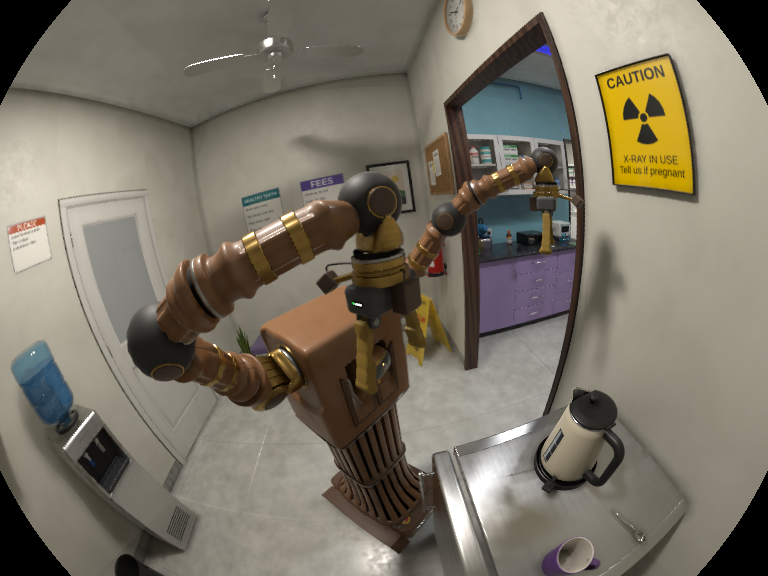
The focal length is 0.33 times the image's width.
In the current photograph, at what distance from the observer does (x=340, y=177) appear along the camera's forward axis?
7.441ft

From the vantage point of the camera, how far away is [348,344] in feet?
1.838

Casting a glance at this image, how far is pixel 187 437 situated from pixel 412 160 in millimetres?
3229

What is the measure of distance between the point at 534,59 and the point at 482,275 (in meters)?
2.260

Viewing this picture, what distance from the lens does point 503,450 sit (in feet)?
1.767

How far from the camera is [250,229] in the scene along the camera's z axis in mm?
2341

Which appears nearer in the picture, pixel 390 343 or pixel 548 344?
pixel 390 343

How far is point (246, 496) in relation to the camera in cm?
108.6

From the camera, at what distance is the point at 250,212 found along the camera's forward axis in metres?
2.284

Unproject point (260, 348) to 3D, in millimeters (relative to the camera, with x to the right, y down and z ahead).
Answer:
(-1116, 547, 2088)

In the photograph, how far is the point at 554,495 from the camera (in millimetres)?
364

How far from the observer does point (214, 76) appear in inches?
46.92

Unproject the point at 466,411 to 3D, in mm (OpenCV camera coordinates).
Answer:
(599, 897, 1648)

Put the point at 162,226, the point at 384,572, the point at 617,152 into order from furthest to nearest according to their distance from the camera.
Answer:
the point at 162,226 > the point at 384,572 > the point at 617,152

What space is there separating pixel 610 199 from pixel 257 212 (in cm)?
267.5

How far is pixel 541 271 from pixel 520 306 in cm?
41.9

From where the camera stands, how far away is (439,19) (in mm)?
940

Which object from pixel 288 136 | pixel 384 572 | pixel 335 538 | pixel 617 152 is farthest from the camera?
pixel 288 136

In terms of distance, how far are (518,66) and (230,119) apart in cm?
300.4

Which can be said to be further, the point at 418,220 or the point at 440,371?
the point at 418,220

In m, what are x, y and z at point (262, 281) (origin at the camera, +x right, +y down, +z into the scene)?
(-0.118, -0.006, 0.230)

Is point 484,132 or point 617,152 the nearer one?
point 617,152

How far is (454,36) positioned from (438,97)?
544 millimetres
